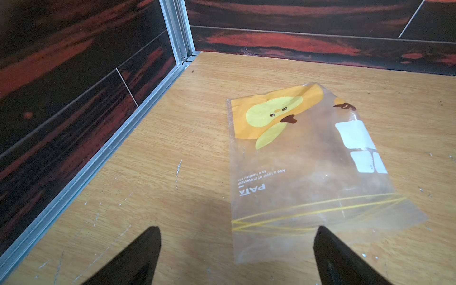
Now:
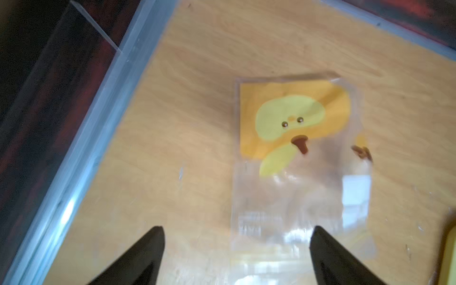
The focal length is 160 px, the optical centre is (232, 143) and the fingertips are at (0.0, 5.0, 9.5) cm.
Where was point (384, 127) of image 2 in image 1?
[365, 112]
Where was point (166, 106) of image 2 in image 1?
[169, 121]
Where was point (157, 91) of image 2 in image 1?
[163, 114]
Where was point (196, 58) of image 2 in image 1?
[195, 93]
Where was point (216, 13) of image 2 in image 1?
[210, 71]
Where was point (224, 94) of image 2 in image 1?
[219, 109]
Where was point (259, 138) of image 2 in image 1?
[251, 126]
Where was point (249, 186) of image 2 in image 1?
[247, 159]
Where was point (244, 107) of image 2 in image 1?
[235, 111]
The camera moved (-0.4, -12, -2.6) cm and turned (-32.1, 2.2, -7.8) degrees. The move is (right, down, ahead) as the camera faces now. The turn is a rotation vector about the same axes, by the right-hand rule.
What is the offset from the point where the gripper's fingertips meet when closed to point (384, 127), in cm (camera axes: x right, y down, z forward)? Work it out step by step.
In image 1: (365, 112)
Lens distortion: small
Without the rotation = (365, 112) rotated by (32.1, -2.2, 7.8) degrees = (401, 25)
Shift in y = 25 - 127 = -102 px
Pixels from centre = 25 - 143 = -118 px
Depth = (focal length · move down - pixels from centre · move ahead) / shift = (160 · (-12) - (-118) · (-2.6)) / (-102) = (-1920 - 306.8) / (-102) = -2226.8 / (-102) = 21.8 cm
Right of the camera = (x - centre x) · depth / focal length = (384 - 232) · 21.8 / 160 = 20.7 cm
Down from the camera = (y - centre y) · depth / focal length = (127 - 143) · 21.8 / 160 = -2.2 cm
From the fingertips = (right, down, depth) - fingertips = (20.7, -2.2, 21.8) - (0.0, 5.0, 9.5) = (20.7, -7.2, 12.3) cm
Would closing now pinch that exact spot? no
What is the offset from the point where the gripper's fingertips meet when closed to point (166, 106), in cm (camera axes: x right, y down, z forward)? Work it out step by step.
In image 1: (169, 121)
Lens distortion: small
Without the rotation = (169, 121) rotated by (32.1, -2.2, 7.8) degrees = (153, -6)
Shift in y = -6 - 106 = -112 px
Pixels from centre = -6 - 143 = -149 px
Depth = (focal length · move down - pixels from centre · move ahead) / shift = (160 · (-12) - (-149) · (-2.6)) / (-112) = (-1920 - 387.4) / (-112) = -2307.4 / (-112) = 20.6 cm
Right of the camera ≈ -8.5 cm
Down from the camera ≈ -4.6 cm
From the fingertips = (right, down, depth) - fingertips = (-8.5, -4.6, 20.6) - (0.0, 5.0, 9.5) = (-8.5, -9.6, 11.1) cm
Would closing now pinch that exact spot? no
